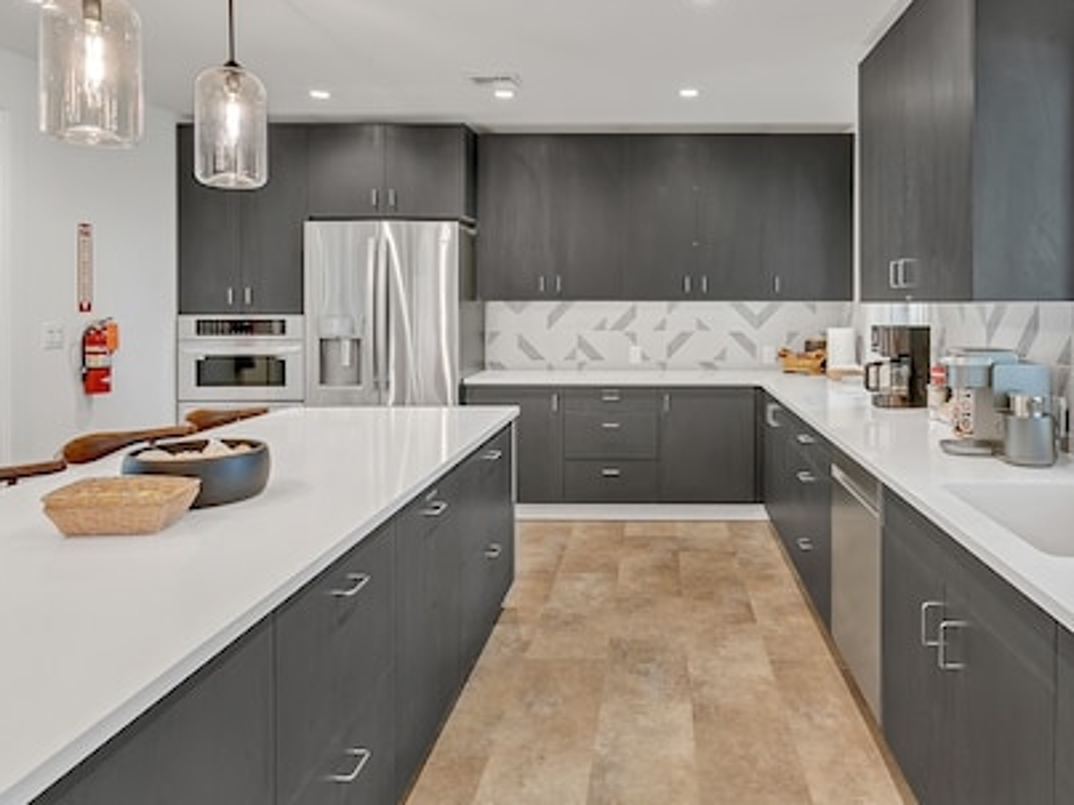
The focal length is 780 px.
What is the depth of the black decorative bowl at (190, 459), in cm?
174.5
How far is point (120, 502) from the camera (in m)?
1.504
